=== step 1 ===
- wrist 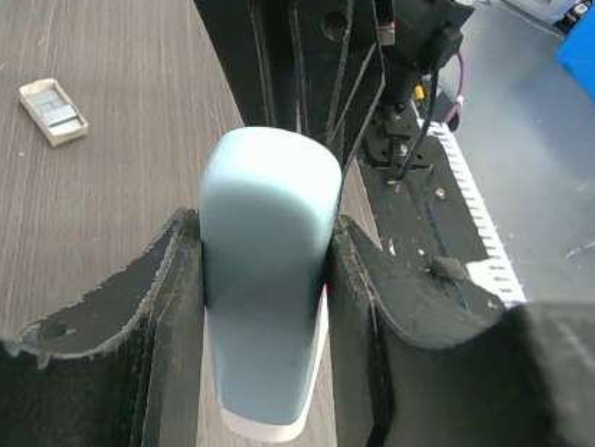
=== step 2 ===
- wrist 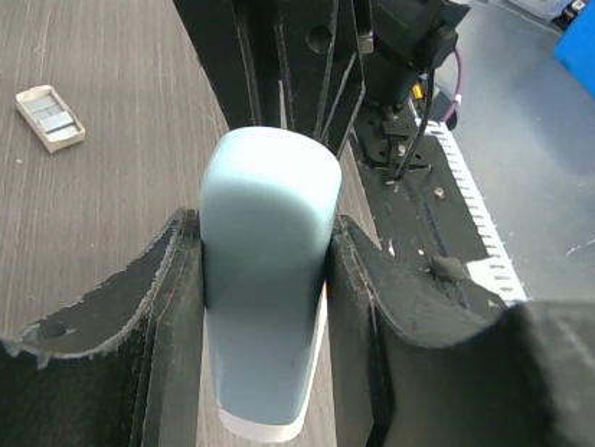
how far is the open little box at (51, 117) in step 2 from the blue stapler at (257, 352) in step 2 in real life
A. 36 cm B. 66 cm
A
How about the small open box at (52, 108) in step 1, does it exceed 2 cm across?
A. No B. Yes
B
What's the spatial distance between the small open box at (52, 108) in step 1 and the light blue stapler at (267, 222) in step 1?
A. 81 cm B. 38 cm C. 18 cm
B
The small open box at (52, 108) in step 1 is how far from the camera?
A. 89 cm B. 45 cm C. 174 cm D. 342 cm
B
